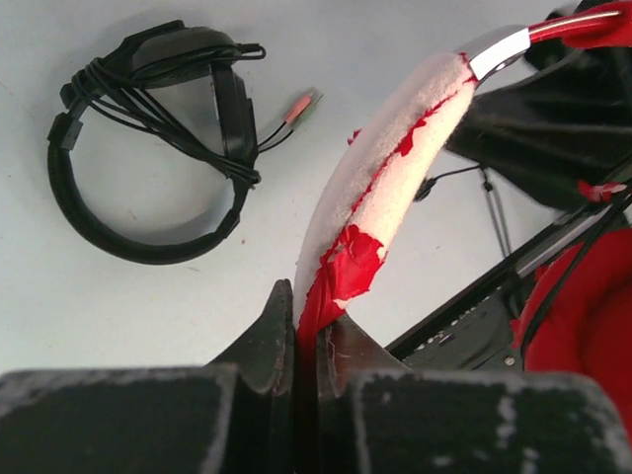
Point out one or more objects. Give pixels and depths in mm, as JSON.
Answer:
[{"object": "red headphones", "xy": [387, 187], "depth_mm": 93}, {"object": "black headphones", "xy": [150, 148], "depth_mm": 371}]

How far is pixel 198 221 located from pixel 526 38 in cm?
32.8

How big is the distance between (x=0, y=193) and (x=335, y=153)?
29.0 centimetres

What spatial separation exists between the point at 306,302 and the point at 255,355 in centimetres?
2.0

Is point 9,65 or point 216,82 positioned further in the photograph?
point 9,65

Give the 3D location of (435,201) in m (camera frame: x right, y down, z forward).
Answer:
(0.127, -0.037, 0.450)

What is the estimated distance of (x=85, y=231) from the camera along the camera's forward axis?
32.8cm

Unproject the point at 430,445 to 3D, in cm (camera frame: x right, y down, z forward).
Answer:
(0.8, 1.5, 3.0)

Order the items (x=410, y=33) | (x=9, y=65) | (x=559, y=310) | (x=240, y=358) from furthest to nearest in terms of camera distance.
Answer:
1. (x=410, y=33)
2. (x=9, y=65)
3. (x=559, y=310)
4. (x=240, y=358)

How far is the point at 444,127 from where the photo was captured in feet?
0.302

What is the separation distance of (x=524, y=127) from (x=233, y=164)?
208 millimetres

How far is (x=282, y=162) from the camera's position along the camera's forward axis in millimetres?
404

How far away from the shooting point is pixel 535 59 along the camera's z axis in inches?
11.89

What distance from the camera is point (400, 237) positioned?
1.440 feet

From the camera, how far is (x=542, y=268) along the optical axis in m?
0.484

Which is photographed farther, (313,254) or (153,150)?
(153,150)

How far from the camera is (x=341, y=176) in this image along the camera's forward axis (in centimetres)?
9.9

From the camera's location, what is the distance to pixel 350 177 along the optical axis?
0.095 metres
